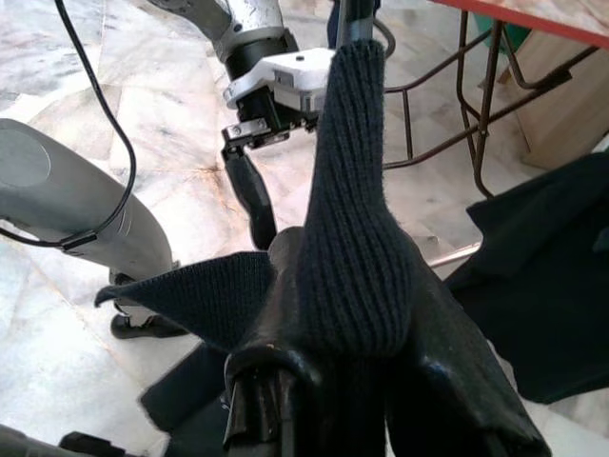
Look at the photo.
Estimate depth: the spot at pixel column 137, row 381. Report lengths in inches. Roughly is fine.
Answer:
30 inches
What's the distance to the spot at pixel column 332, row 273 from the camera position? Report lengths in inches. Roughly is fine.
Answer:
2 inches
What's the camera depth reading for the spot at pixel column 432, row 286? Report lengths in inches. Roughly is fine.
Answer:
3 inches
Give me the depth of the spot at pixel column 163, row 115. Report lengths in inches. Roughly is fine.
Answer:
43 inches
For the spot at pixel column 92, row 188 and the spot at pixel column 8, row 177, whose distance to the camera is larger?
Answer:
the spot at pixel column 92, row 188
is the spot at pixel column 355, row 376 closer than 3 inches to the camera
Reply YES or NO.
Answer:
YES
